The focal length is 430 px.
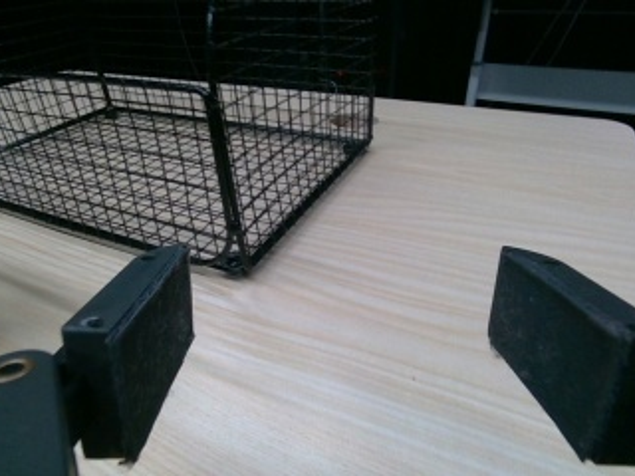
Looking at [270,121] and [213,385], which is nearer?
[213,385]

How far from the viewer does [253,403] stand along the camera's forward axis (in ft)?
0.558

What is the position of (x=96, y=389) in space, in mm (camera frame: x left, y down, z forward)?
(31, 22, 60)

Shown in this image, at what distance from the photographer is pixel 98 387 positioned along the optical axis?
2.35 inches

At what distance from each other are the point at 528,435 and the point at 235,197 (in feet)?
0.495

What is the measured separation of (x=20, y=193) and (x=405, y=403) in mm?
324

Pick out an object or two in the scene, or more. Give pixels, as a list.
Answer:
- basket (137, 149)

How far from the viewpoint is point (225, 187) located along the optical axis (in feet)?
0.634

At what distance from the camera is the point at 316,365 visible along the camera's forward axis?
18.5 cm

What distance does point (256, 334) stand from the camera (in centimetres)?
20.2

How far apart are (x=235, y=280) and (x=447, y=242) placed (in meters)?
0.126

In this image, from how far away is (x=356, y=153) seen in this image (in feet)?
1.153

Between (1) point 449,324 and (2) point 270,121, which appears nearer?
(1) point 449,324

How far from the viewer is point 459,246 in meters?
0.255

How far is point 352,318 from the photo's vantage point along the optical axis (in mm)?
209

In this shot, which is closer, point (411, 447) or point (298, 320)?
point (411, 447)

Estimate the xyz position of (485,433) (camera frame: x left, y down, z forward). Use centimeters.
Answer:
(-6.1, 7.1, 15.9)

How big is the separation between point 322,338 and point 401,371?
0.038 metres
